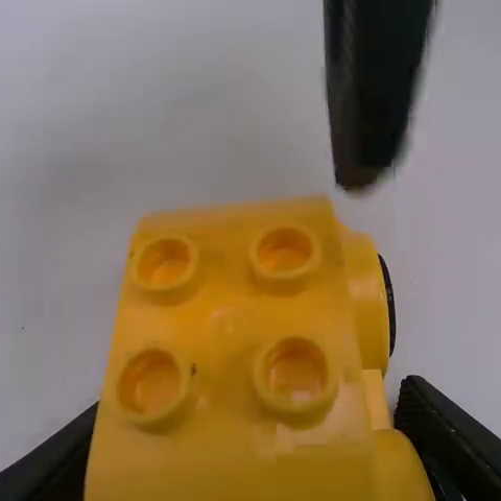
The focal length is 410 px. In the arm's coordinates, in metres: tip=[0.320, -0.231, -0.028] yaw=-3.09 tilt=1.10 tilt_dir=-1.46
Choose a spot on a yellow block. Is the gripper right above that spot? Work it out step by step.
Yellow block: pixel (223, 365)
Where the gripper would land: (270, 402)
Gap right in the image ≈ 0.000 m
Gap up in the image ≈ -0.010 m (measured in the arm's xy plane; from this camera angle, the point appears above the landing spot)
Image right, in the arm's axes = (cos(yaw), sin(yaw)) = (cos(-3.09), sin(-3.09)) = (-0.999, -0.052)
Image up, in the arm's axes = (-sin(yaw), cos(yaw)) = (0.052, -0.999)
Move = gap right * image right + gap up * image up = 0.000 * (-0.999, -0.052) + (-0.010) * (0.052, -0.999) = (-0.001, 0.010) m
Target = tip + move = (0.320, -0.231) + (-0.001, 0.010) = (0.319, -0.221) m
Distance to move = sqrt((-0.001)^2 + 0.010^2) = 0.010 m
Lined up (within 0.02 m)? 0.010 < 0.02, so yes
